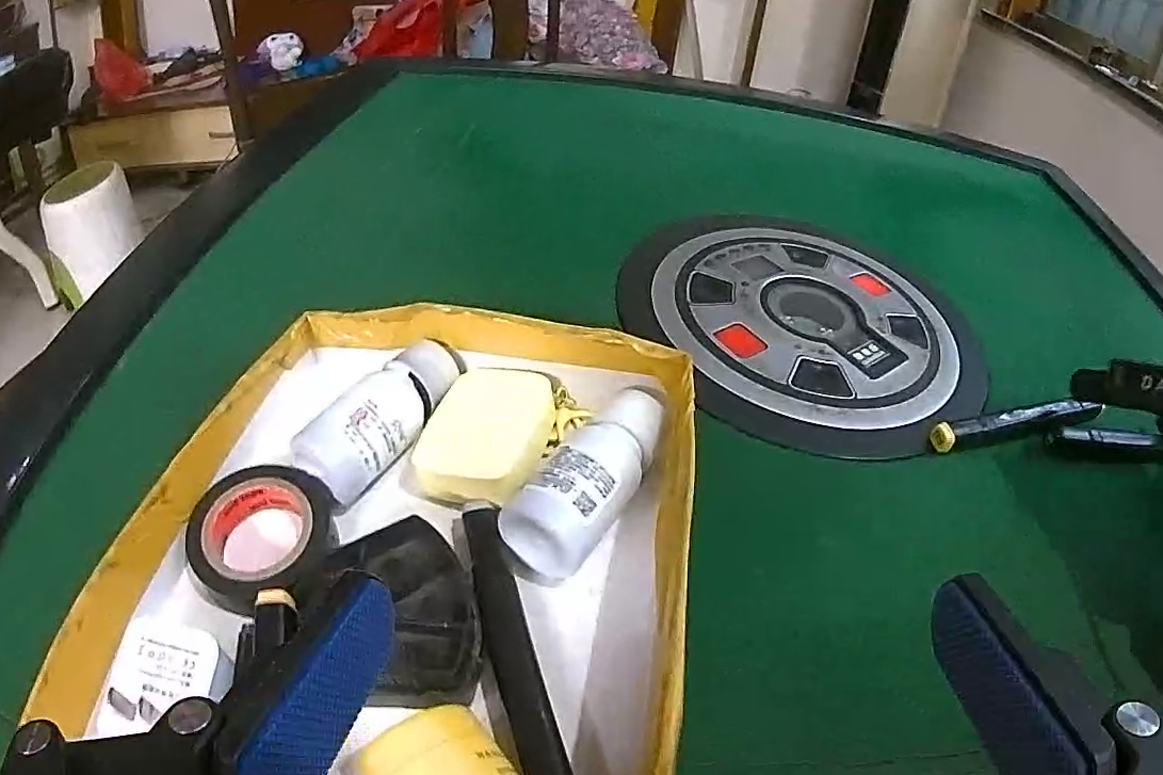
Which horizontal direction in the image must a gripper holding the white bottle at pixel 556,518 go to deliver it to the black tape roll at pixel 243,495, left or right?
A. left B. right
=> A. left
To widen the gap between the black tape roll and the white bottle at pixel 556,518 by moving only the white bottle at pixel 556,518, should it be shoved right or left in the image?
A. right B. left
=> A. right
